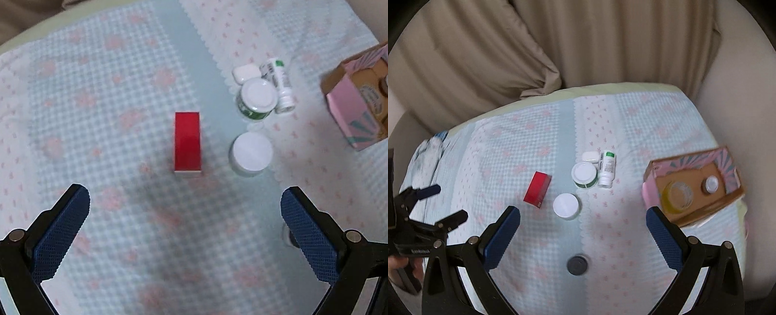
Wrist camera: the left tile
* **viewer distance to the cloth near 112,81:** 46 cm.
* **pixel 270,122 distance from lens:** 44 cm.
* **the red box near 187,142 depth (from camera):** 39 cm.
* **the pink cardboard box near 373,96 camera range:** 44 cm.
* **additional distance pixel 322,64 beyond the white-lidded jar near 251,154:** 10 cm.
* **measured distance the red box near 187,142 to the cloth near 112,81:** 23 cm.
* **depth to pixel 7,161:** 40 cm.
